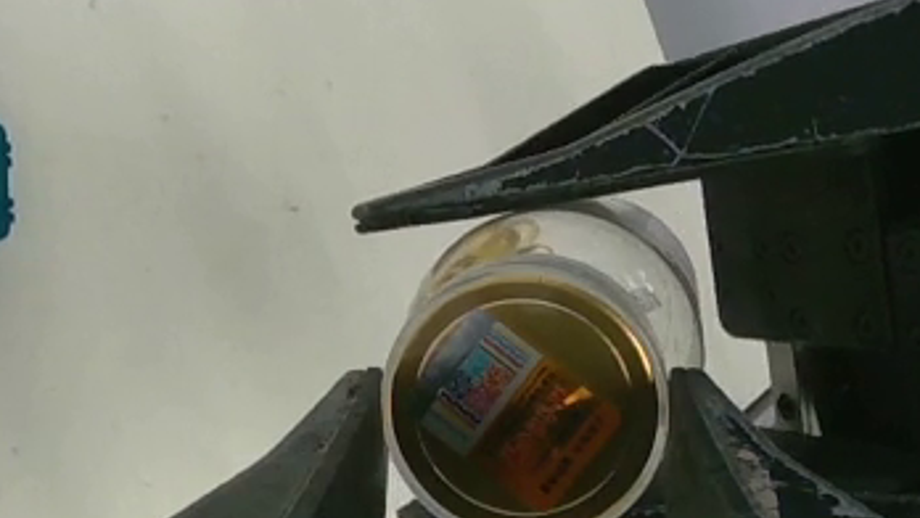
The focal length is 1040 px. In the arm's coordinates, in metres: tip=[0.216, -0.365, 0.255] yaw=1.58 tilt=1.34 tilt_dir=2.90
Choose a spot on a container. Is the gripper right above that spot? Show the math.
Container: pixel (553, 321)
Where the gripper would land: (525, 392)
Offset right in the image ≈ -0.009 m (as if seen from straight overhead; perspective puts the point's pixel right of the landing spot)
Offset up in the image ≈ 0.006 m
Image right, in the arm's axes = (cos(yaw), sin(yaw)) = (cos(1.58), sin(1.58)) = (-0.009, 1.000)
Image up, in the arm's axes = (-sin(yaw), cos(yaw)) = (-1.000, -0.009)
Move = offset right × image right + offset up × image up = -0.009 × (-0.009, 1.000) + 0.006 × (-1.000, -0.009) = (-0.006, -0.009) m
Target = tip + move = (0.216, -0.365) + (-0.006, -0.009) = (0.210, -0.374) m
Distance to move = √((-0.006)² + (-0.009)²) = 0.011 m
Lined up (within 0.02 m)? 0.011 < 0.02, so yes
